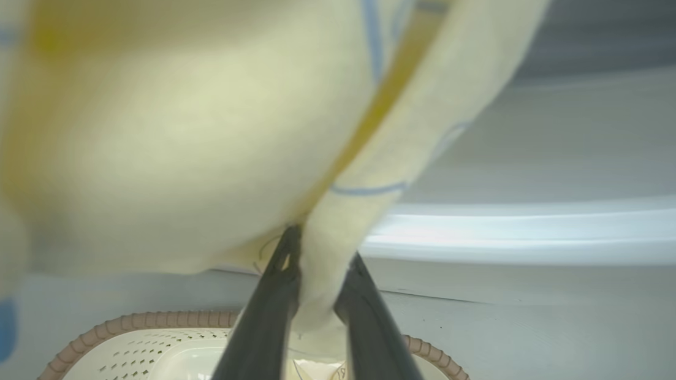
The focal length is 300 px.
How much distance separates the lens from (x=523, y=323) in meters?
0.396

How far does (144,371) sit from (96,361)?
8.6 cm

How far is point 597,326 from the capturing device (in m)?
0.422

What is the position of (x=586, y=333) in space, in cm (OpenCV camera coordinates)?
(33.4, 19.3, 41.5)

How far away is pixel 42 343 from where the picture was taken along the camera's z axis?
10.10 inches

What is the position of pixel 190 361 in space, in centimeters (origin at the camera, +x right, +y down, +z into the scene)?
(-14.5, 16.9, 28.2)

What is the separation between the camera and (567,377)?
1.266ft

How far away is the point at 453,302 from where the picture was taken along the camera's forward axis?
0.382 m

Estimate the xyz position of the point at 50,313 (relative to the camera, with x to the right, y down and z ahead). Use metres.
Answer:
(-0.282, 0.122, 0.265)

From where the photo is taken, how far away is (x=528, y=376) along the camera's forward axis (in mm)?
374

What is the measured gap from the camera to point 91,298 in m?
0.279

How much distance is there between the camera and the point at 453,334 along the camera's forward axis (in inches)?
14.46

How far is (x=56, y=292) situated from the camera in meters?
0.273
